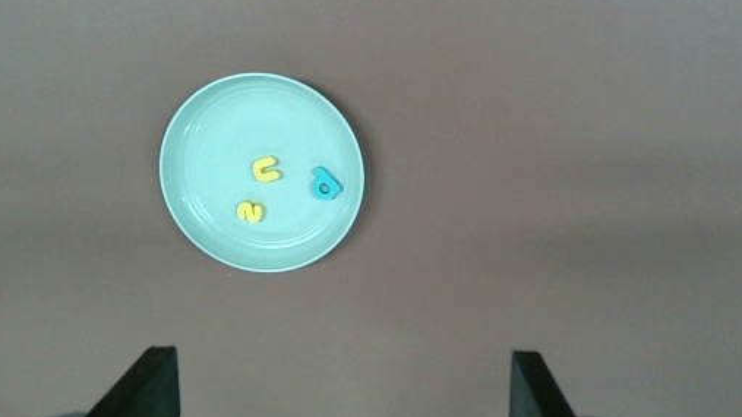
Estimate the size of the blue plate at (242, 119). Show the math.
Real size ~ 20.0 cm
Edge pixels: (160, 172), (363, 172)
Size in pixels = 363 - 160 = 203 px
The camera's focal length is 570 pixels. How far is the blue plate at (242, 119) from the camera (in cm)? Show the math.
Distance from the camera = focal length * real size / size in pixels = 570 * 20.0 / 203 = 56.2 cm
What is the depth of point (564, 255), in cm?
58.2
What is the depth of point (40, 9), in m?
0.540
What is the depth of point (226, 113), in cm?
55.3
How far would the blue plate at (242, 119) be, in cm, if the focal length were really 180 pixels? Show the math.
Distance from the camera = focal length * real size / size in pixels = 180 * 20.0 / 203 = 17.7 cm
